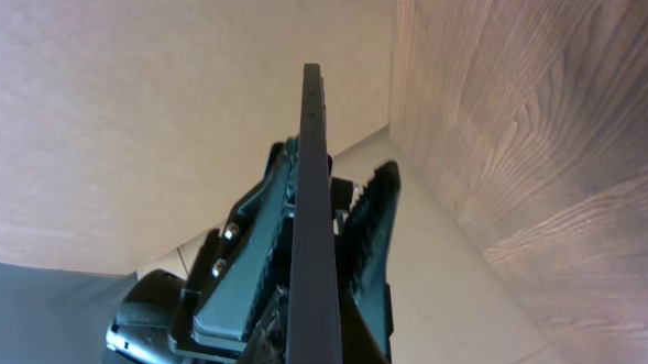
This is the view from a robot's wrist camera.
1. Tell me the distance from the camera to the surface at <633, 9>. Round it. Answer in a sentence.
The surface at <633, 9> is at a depth of 25 centimeters.
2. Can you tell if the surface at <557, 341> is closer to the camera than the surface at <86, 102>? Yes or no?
No.
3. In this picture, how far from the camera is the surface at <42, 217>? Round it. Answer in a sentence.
The distance from the camera to the surface at <42, 217> is 55 centimeters.
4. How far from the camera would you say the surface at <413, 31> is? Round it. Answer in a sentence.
The camera's distance to the surface at <413, 31> comes out to 55 centimeters.
